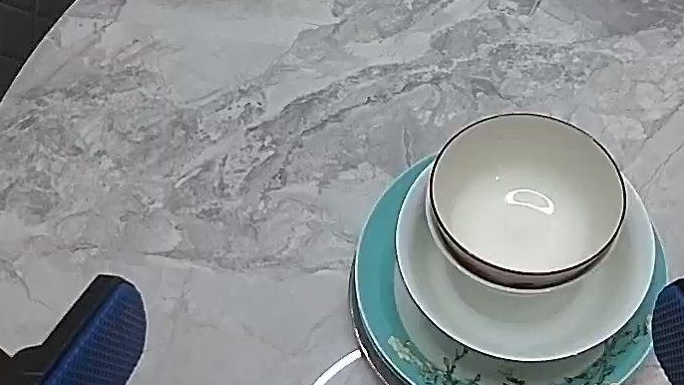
width across the wide white bowl at 525,194: 114 millimetres
line length the wide white bowl at 525,194 to the teal floral plate at 476,384: 120 millimetres
